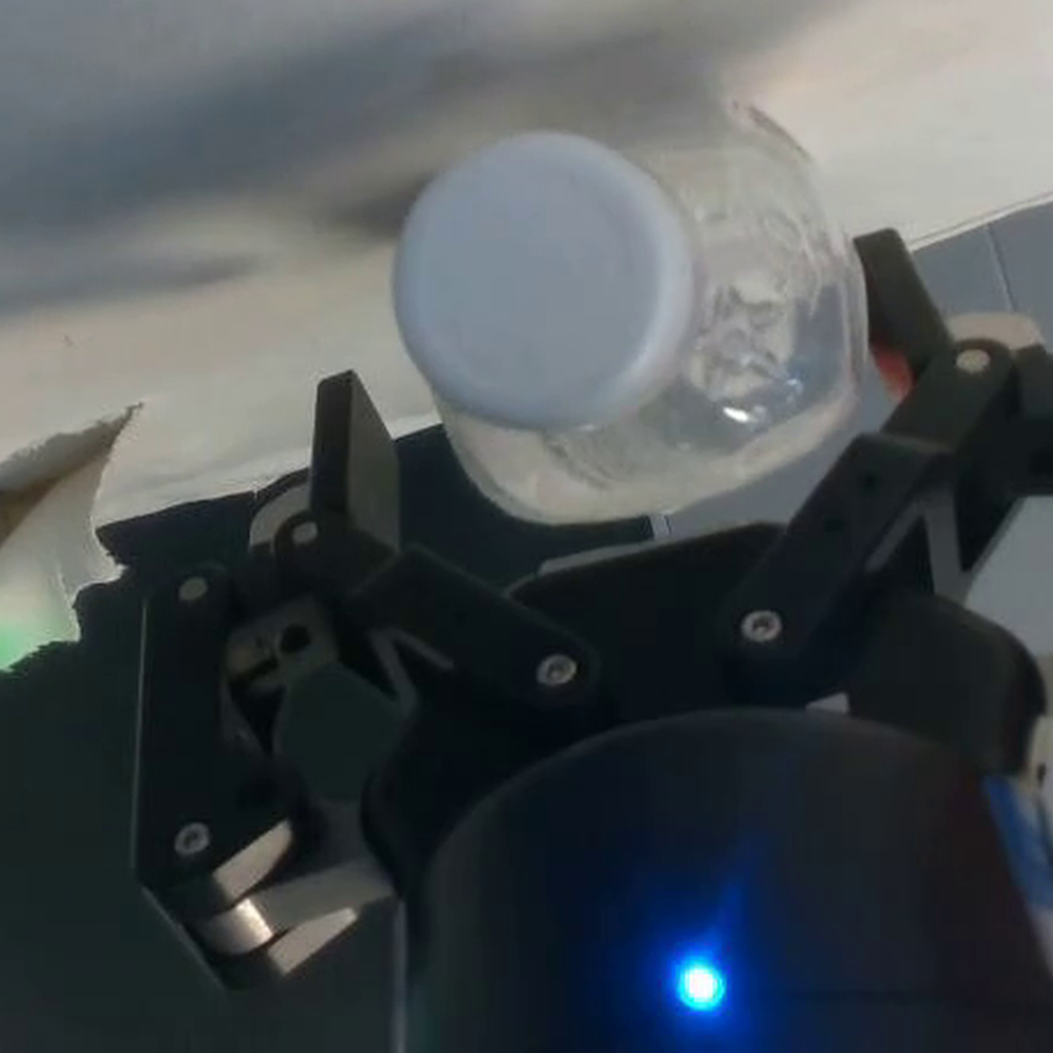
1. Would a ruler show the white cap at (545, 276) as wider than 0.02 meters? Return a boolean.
true
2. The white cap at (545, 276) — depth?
around 14.6 centimeters
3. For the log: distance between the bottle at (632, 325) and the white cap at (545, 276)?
around 1.1 centimeters
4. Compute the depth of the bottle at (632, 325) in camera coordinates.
around 14.4 centimeters
